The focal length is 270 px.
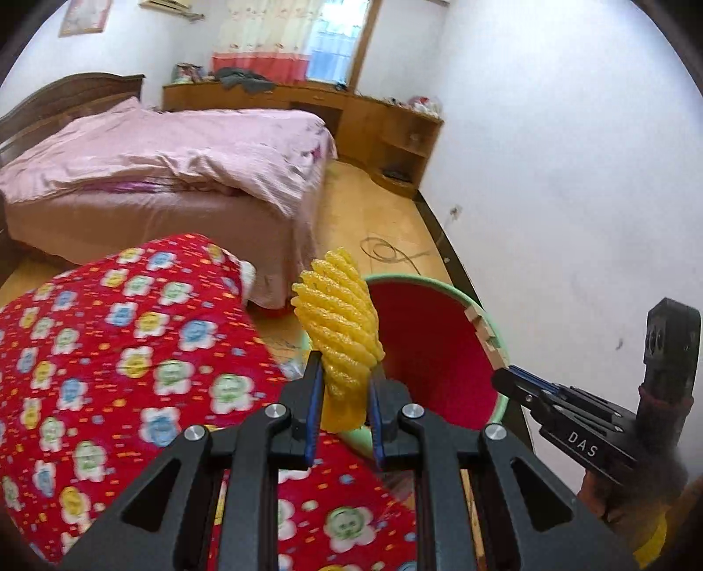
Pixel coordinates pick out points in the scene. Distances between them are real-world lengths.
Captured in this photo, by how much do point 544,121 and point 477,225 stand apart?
0.686 metres

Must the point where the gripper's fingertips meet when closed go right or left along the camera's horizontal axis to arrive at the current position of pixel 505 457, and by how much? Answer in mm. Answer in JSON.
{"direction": "right", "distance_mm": 42}

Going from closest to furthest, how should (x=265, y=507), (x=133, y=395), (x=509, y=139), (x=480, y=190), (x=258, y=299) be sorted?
(x=265, y=507)
(x=133, y=395)
(x=258, y=299)
(x=509, y=139)
(x=480, y=190)

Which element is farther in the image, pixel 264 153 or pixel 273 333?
pixel 273 333

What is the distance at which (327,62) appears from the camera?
7.914 ft

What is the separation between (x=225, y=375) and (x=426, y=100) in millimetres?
2646

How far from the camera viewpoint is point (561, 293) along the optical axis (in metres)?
0.717

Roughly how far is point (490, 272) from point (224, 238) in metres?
1.127

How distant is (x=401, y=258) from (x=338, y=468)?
4.685 feet

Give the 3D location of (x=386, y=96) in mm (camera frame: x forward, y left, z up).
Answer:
(2564, -448, 2280)

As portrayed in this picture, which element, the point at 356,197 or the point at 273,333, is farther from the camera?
the point at 356,197

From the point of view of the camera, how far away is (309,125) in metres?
1.427

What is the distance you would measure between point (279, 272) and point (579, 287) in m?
0.970

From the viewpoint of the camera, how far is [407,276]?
355mm

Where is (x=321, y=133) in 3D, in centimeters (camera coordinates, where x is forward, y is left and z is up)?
(160.9, 17.9, 106.8)

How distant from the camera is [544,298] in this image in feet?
2.625

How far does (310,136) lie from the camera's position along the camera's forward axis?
1287 millimetres

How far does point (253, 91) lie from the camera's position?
7.225 ft

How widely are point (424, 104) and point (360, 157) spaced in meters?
0.937

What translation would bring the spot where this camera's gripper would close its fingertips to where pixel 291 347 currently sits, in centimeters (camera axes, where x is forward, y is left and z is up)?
(76.7, 19.5, -16.0)

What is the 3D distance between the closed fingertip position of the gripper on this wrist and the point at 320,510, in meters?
0.128

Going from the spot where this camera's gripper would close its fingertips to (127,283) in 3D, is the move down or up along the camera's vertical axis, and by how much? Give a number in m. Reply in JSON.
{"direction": "up", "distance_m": 0.044}

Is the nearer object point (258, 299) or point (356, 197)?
point (258, 299)

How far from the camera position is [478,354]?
327 mm

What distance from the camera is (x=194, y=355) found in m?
0.218

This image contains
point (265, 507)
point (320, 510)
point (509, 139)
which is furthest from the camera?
point (509, 139)

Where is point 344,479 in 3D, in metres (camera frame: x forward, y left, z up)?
(0.171, 0.003, -0.145)
